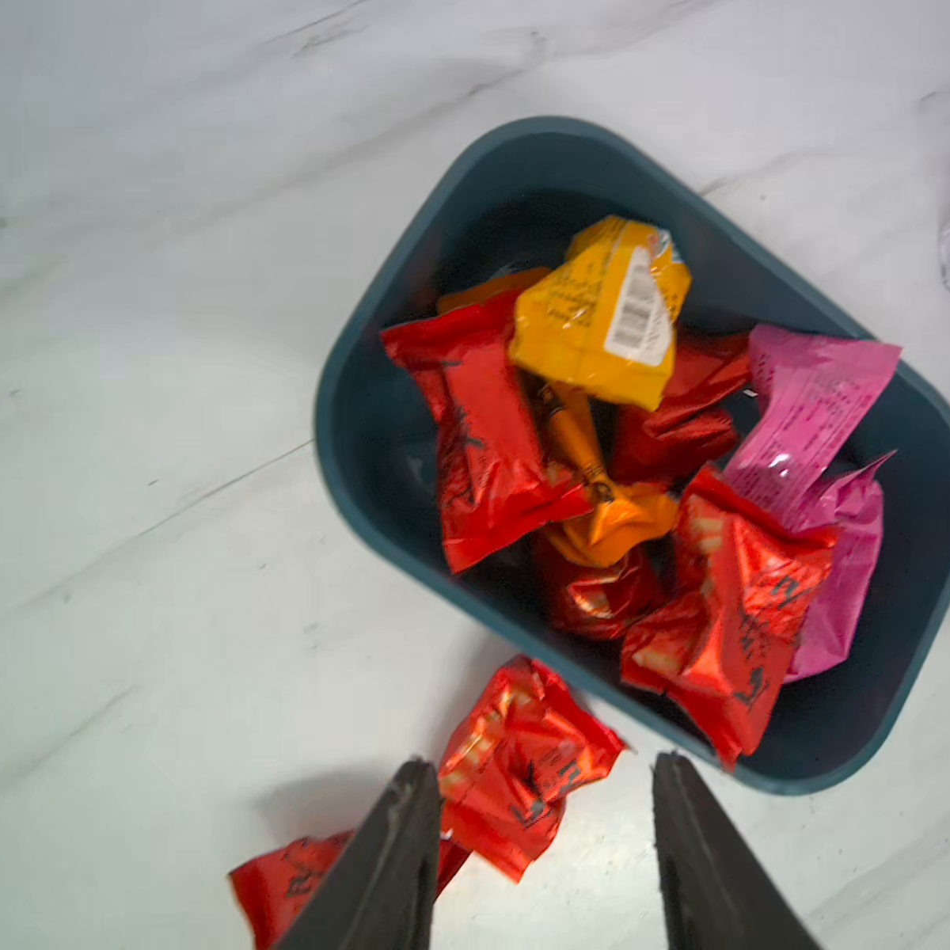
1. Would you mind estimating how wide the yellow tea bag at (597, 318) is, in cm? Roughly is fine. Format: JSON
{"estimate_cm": 5}
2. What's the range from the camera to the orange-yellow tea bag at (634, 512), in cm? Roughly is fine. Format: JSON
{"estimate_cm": 19}
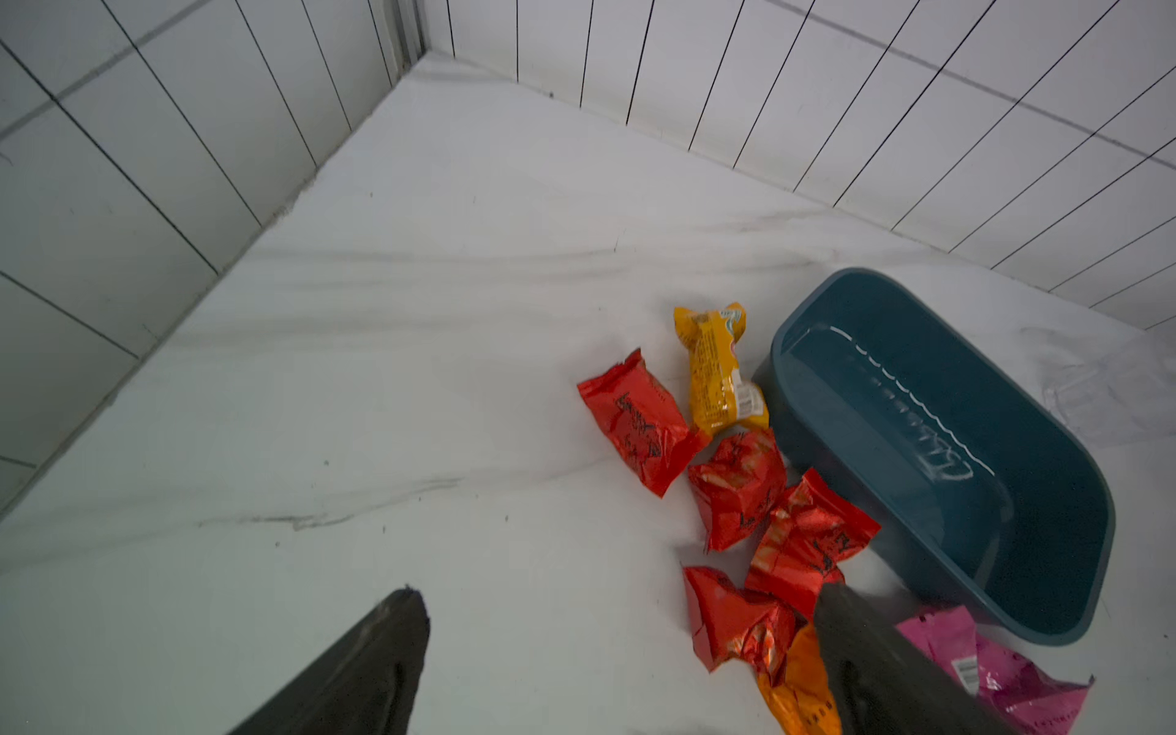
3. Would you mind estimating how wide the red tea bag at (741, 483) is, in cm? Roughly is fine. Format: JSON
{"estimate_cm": 6}
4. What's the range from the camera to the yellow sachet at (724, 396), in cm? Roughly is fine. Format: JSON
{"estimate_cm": 28}
